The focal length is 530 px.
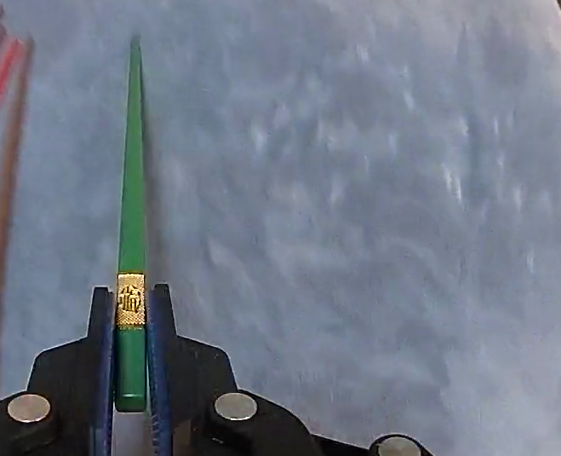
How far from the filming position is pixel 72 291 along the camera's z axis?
20.5cm

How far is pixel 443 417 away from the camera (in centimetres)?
20.2

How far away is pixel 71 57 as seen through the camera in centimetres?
27.1

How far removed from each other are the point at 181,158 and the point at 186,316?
0.258ft

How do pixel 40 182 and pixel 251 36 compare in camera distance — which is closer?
pixel 40 182

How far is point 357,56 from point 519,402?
0.204 meters

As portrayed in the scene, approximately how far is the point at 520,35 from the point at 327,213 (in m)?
0.218

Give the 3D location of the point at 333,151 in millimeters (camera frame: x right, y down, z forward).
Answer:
(27, -37, 259)

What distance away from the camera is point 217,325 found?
208mm

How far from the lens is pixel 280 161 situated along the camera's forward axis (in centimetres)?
25.1

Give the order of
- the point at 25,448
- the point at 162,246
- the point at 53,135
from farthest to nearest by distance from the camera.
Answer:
1. the point at 53,135
2. the point at 162,246
3. the point at 25,448

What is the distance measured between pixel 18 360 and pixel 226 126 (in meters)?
0.147

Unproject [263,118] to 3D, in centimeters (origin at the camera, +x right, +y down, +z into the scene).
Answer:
(-0.8, -5.4, 26.3)

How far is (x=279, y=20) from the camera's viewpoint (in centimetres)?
30.5

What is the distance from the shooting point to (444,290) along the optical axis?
22.9cm

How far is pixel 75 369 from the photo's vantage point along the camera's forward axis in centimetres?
8.4

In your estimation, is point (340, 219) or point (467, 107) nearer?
point (340, 219)

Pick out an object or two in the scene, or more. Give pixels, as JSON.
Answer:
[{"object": "green chopstick", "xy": [132, 158]}]
